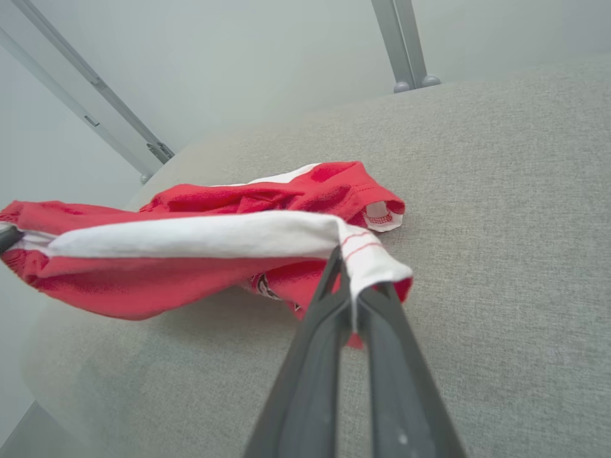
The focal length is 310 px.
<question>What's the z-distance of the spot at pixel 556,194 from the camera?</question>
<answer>19.9cm</answer>
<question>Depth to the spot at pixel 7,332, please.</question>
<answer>81.1cm</answer>
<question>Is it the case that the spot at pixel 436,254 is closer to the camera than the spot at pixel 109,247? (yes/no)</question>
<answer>No</answer>
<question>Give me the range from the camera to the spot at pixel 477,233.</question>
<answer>21.0cm</answer>
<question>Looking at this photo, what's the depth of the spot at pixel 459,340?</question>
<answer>17.8cm</answer>
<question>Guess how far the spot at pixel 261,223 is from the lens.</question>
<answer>13.6cm</answer>
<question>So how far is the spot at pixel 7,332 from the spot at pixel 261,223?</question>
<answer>101.2cm</answer>
